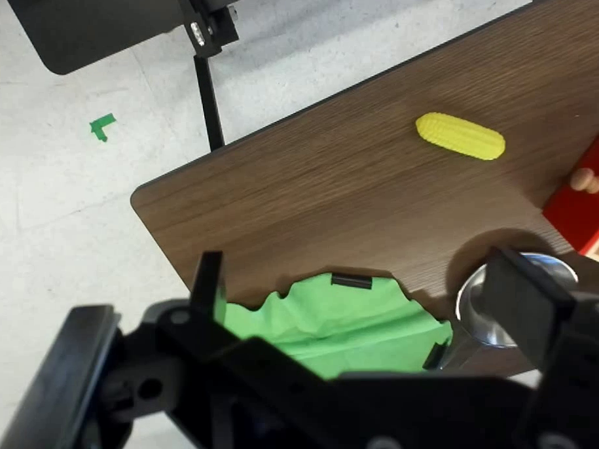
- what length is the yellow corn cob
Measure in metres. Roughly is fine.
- 0.09 m
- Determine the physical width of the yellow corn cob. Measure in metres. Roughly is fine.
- 0.03 m
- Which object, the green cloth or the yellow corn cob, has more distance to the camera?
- the green cloth
